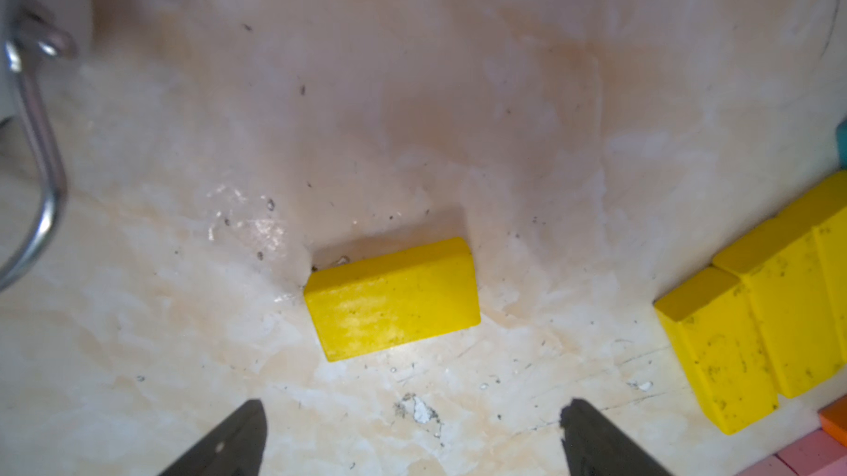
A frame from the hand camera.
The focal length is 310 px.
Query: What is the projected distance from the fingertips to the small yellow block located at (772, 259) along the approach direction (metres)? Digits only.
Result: 0.05
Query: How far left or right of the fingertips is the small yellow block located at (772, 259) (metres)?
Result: 0.15 to the right
